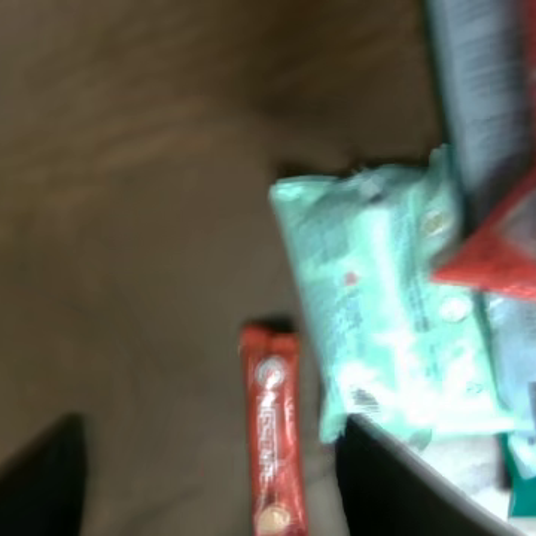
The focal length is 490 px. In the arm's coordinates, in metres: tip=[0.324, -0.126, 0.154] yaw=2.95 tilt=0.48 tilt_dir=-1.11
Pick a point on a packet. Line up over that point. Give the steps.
Packet: pixel (371, 225)
Going straight down, the gripper lands at: (301, 310)
Error right in the image: about 0.032 m
Error up in the image: about 0.044 m
Image right, in the arm's axes = (cos(yaw), sin(yaw)) = (cos(2.95), sin(2.95)) = (-0.982, 0.190)
Image up, in the arm's axes = (-sin(yaw), cos(yaw)) = (-0.190, -0.982)
Move = error right * image right + error up * image up = 0.032 * (-0.982, 0.190) + 0.044 * (-0.190, -0.982) = (-0.040, -0.037) m
New position = tip + move = (0.324, -0.126) + (-0.040, -0.037) = (0.284, -0.163) m
Length of the move = sqrt((-0.040)^2 + (-0.037)^2) = 0.054 m
Lined up before the move (within 0.02 m)? 0.054 >= 0.02, so no
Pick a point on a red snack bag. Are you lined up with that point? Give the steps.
Red snack bag: pixel (268, 349)
Going straight down, the gripper lands at: (301, 310)
Error right in the image: about -0.016 m
Error up in the image: about -0.020 m
Image right, in the arm's axes = (cos(yaw), sin(yaw)) = (cos(2.95), sin(2.95)) = (-0.982, 0.190)
Image up, in the arm's axes = (-sin(yaw), cos(yaw)) = (-0.190, -0.982)
Move = error right * image right + error up * image up = -0.016 * (-0.982, 0.190) + (-0.020) * (-0.190, -0.982) = (0.020, 0.017) m
New position = tip + move = (0.324, -0.126) + (0.020, 0.017) = (0.344, -0.109) m
Length of the move = sqrt(0.020^2 + 0.017^2) = 0.026 m
Lined up (within 0.02 m)? 0.026 >= 0.02, so no
